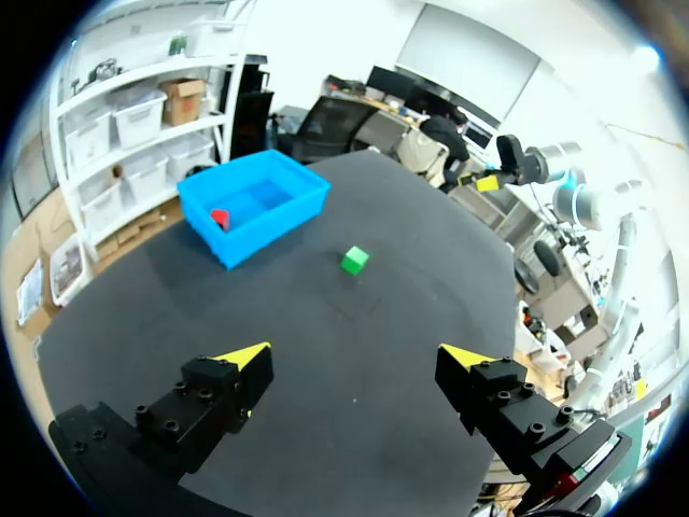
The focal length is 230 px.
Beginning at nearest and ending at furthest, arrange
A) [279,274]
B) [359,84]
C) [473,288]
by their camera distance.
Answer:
1. [279,274]
2. [473,288]
3. [359,84]

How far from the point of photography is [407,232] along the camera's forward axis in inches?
20.44

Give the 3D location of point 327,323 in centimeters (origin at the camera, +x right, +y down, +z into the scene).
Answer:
(-3.6, 8.2, 30.0)

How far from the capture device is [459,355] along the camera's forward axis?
0.306 feet

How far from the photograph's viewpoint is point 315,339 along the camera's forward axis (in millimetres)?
279

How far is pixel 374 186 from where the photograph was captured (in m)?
0.61

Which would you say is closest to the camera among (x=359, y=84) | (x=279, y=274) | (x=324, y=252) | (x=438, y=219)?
(x=279, y=274)

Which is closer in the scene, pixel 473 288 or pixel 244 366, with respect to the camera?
pixel 244 366

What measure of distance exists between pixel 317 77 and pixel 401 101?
47.73 inches

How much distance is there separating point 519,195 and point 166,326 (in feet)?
9.86

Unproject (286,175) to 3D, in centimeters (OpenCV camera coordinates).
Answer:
(-13.8, -18.1, 42.7)

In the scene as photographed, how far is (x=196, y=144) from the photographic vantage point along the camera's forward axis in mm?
1114

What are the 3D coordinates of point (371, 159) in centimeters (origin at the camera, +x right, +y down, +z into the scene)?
(6.2, -36.6, 74.2)

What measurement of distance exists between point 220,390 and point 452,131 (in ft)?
7.27

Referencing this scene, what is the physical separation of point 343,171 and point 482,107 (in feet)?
9.45

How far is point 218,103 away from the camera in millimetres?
1159

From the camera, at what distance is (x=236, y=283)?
0.28 metres

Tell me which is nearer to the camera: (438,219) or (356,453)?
(356,453)

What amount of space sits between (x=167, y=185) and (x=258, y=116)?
837 millimetres

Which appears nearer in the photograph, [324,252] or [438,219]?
[324,252]

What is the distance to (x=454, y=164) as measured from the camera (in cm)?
205.9

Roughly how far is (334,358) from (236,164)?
0.37 meters

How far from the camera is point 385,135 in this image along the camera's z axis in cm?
211.5
